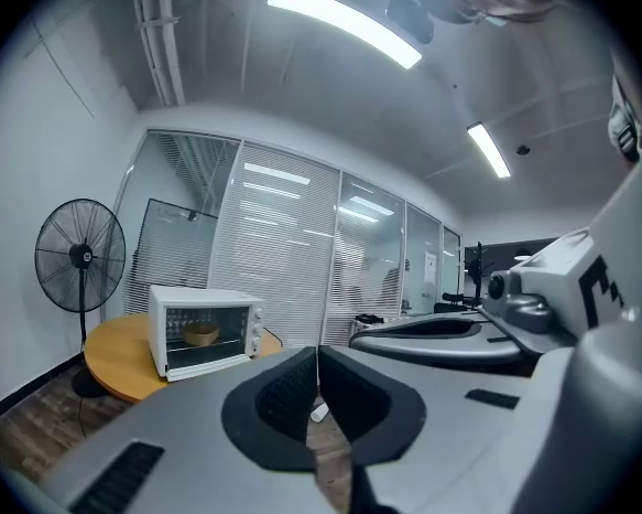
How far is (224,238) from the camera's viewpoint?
126.1cm

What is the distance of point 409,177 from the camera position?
7.474 feet

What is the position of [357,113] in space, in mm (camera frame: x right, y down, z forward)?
(511, -1960, 1827)

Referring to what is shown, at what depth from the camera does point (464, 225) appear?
3071 mm

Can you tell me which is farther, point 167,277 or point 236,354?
point 167,277

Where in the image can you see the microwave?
[203,331]

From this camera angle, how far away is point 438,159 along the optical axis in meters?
2.430

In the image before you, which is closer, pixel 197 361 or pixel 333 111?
pixel 197 361

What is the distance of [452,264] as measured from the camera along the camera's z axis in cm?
271.6

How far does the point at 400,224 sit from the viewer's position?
82.94 inches

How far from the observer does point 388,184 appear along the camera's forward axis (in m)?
2.062

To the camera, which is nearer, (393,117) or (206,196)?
(206,196)

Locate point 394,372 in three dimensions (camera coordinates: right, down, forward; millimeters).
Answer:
(35, 54, 65)

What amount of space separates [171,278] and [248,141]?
1.448 m

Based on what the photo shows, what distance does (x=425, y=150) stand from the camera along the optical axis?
2299 mm

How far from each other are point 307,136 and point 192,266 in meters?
1.774

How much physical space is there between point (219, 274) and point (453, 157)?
372.6 cm

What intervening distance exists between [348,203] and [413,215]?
3.803ft
